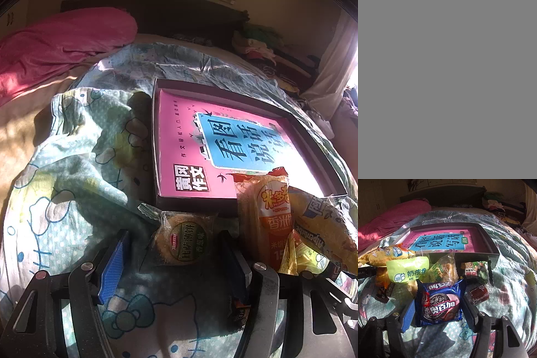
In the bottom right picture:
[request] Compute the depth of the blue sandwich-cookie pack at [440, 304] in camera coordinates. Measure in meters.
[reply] Roughly 0.097 meters.
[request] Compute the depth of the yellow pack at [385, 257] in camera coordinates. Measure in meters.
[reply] Roughly 0.102 meters.
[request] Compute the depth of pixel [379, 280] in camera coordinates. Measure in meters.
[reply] Roughly 0.116 meters.
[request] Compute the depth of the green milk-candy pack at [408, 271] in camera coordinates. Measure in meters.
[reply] Roughly 0.121 meters.
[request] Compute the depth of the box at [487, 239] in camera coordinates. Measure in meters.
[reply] Roughly 0.217 meters.
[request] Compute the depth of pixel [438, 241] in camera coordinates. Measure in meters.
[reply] Roughly 0.250 meters.
